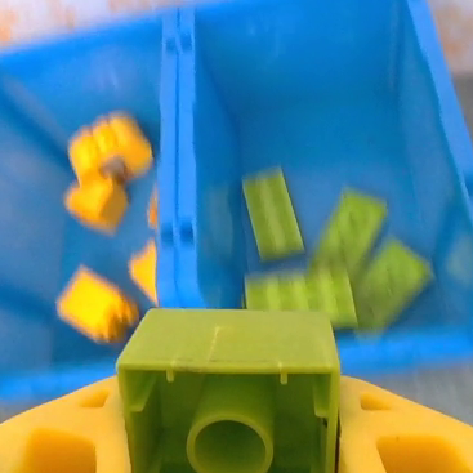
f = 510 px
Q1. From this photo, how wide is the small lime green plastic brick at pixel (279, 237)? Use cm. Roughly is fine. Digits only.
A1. 3

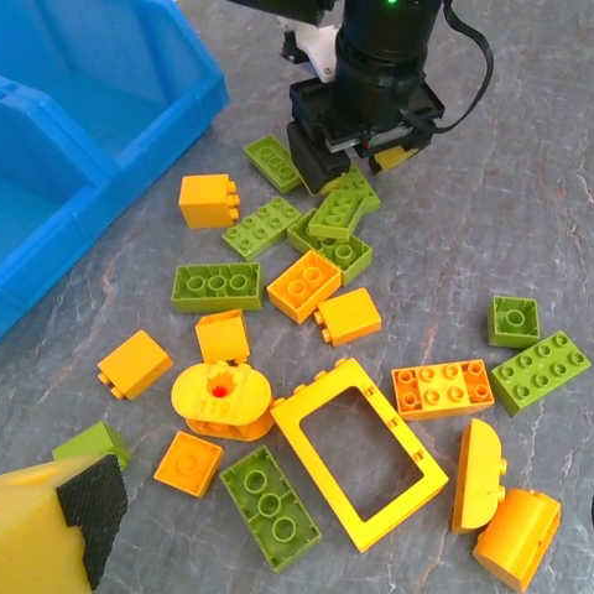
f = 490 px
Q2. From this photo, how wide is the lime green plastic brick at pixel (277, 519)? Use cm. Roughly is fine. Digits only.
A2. 3

